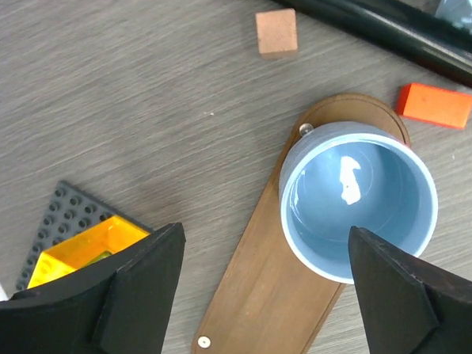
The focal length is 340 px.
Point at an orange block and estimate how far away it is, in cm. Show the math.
Pixel: (439, 106)
Endpoints: (399, 97), (469, 113)
Size in the image = sqrt((469 - 399)**2 + (113 - 97)**2) = 72 px
True size ~ 5.5 cm
Depth = focal length * true size / size in the image = 340 * 5.5 / 72 = 26.0 cm
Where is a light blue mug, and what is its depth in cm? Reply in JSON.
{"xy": [355, 179], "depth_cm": 28.0}
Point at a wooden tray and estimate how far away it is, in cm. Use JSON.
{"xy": [274, 299], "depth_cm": 30.9}
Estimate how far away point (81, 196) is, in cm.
32.2
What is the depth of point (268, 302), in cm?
31.0
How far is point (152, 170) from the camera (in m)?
0.32
